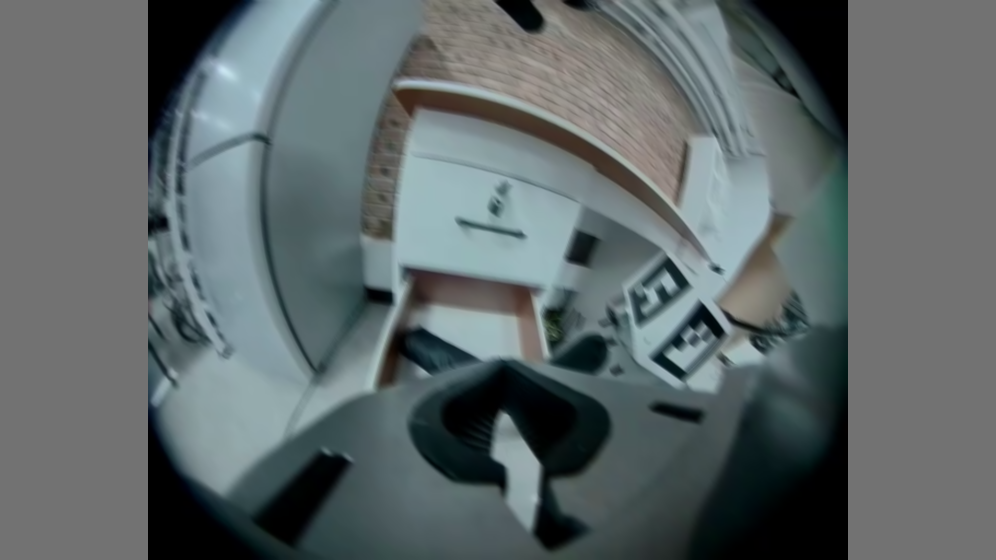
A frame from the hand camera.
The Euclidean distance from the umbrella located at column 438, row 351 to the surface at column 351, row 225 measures 70.0 cm.
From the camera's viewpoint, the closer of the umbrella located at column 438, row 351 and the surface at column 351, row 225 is the umbrella located at column 438, row 351.
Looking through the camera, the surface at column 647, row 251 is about 57.7 cm away.
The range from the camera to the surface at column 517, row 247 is 30.3 cm.
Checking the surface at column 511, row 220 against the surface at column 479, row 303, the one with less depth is the surface at column 511, row 220.
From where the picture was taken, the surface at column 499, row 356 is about 37.8 cm away.
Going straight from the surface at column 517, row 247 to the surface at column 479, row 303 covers 19.7 cm.
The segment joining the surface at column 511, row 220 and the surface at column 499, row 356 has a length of 30.6 cm.
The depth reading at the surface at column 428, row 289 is 37.7 cm.
